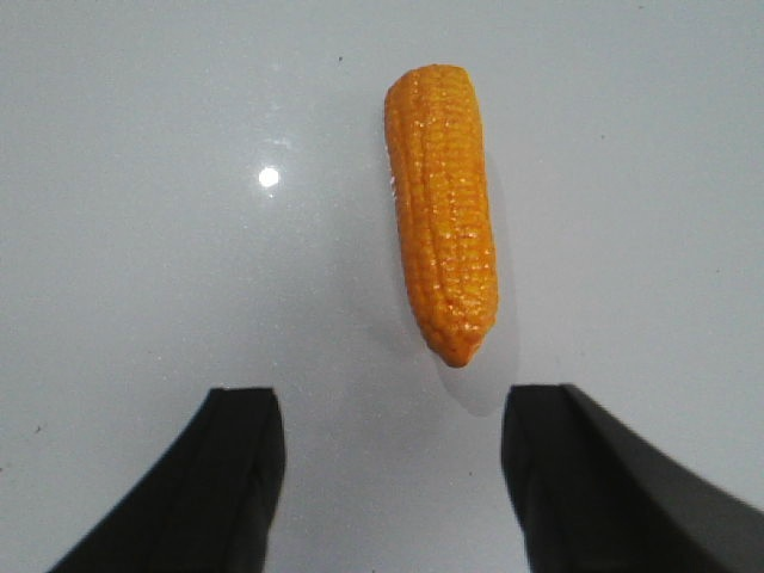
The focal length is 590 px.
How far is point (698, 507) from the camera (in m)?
0.074
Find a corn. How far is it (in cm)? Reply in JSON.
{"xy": [433, 130], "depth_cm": 24.9}
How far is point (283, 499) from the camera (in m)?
0.244
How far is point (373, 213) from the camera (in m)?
0.288
